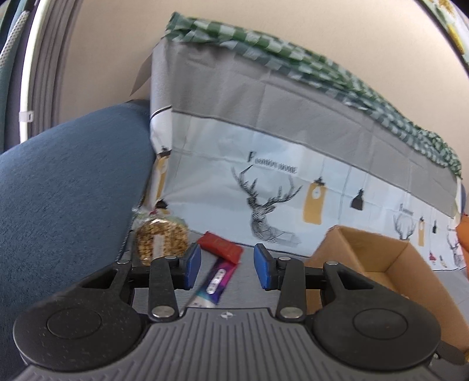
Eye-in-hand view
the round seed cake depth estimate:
288 millimetres
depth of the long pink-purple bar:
321 millimetres
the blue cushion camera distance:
158 millimetres
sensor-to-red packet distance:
377 millimetres
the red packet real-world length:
80 millimetres
